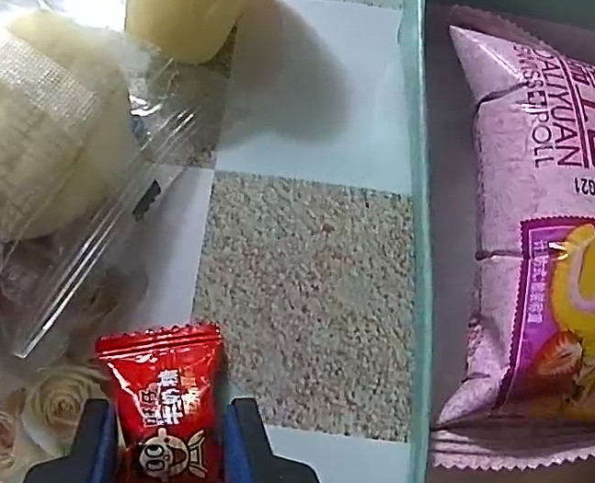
Q1. From where this photo was taken, how far away is the small red candy? Give it in mm. Leave out the unit.
A1. 112

